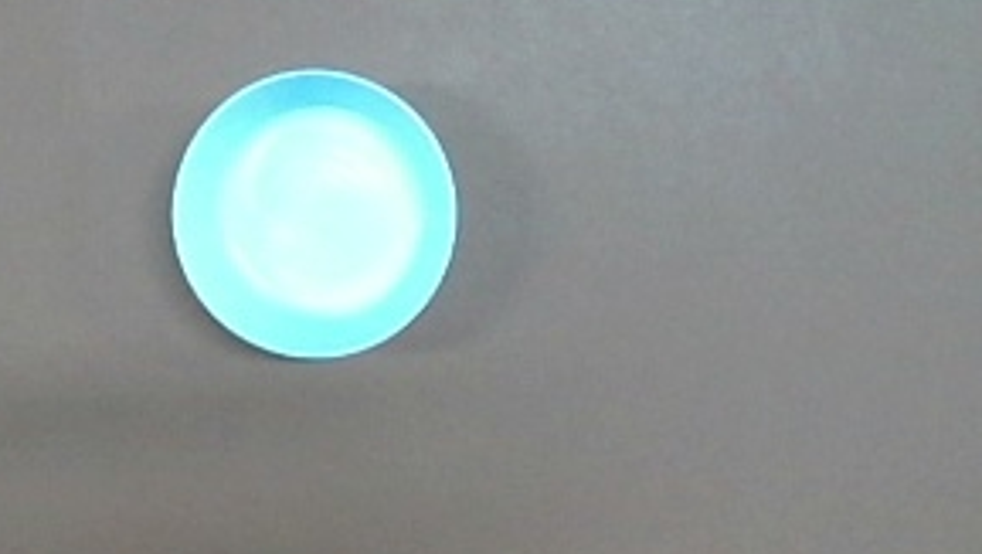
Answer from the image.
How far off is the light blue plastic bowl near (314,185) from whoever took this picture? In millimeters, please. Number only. 584
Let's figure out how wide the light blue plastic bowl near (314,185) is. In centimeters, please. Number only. 12.1
